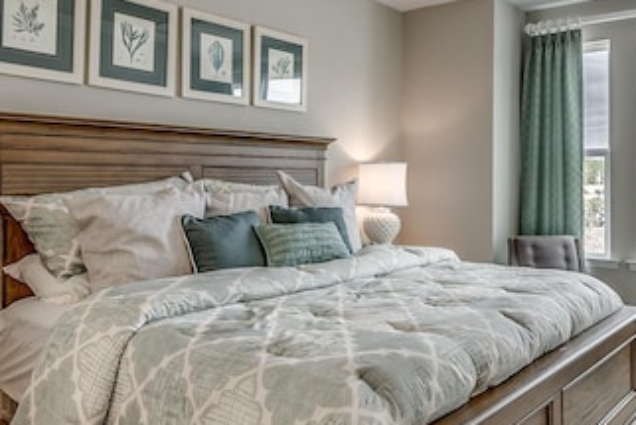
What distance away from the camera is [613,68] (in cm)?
445

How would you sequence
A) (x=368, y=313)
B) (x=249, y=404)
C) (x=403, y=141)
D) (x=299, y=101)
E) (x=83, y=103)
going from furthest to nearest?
(x=403, y=141), (x=299, y=101), (x=83, y=103), (x=368, y=313), (x=249, y=404)

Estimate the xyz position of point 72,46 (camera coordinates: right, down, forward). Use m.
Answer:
(-1.19, -0.83, 3.15)

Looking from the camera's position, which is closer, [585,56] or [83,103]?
[83,103]

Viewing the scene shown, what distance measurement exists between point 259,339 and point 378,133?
326 centimetres

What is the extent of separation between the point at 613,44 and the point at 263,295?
3648mm

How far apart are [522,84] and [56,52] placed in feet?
11.3

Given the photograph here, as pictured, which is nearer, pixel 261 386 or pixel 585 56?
pixel 261 386

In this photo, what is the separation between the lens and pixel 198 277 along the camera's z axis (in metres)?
2.49

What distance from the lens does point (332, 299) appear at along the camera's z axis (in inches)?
94.9

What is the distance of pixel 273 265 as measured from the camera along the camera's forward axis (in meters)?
2.90

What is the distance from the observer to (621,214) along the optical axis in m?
4.49

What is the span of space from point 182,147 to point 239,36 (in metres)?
0.87

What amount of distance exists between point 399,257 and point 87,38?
1.94 meters

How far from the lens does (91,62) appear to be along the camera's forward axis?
3.23 meters

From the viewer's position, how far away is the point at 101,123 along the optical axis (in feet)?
10.3

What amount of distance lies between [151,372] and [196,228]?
1025 mm

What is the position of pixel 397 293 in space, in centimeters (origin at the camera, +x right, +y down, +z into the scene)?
(34, 33, 253)

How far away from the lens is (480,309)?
7.16 ft

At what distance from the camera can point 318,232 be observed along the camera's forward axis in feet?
10.1

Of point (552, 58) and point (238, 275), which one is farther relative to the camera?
point (552, 58)

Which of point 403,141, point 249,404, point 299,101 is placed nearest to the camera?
point 249,404

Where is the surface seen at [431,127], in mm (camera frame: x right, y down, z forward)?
(955, -710, 4905)
